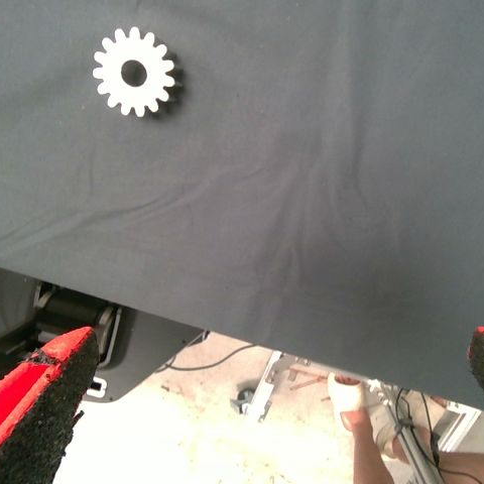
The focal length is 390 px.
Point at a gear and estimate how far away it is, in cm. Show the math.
Position in the image: (134, 70)
Edges: (109, 96), (160, 44)
Apparent size = √((160 − 109)² + (96 − 44)²) = 73 px
Physical size ≈ 4.7 cm
Distance = focal length × physical size ÷ apparent size = 390 × 4.7 ÷ 73 = 25.1 cm
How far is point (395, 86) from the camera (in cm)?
27.7
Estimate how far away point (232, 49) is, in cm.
26.6
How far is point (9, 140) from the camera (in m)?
0.275
